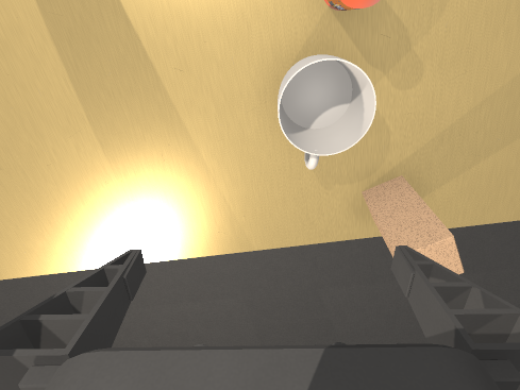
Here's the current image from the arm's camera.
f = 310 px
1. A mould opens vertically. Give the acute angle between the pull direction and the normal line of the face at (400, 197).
approx. 90 deg
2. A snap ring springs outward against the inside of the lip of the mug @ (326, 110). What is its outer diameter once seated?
approx. 9.0 centimeters
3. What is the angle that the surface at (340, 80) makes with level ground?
approx. 0 deg
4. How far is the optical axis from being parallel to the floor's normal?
approx. 30 deg
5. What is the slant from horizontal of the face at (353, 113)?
approx. 85 deg
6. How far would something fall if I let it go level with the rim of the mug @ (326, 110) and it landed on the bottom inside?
approx. 7.0 centimeters
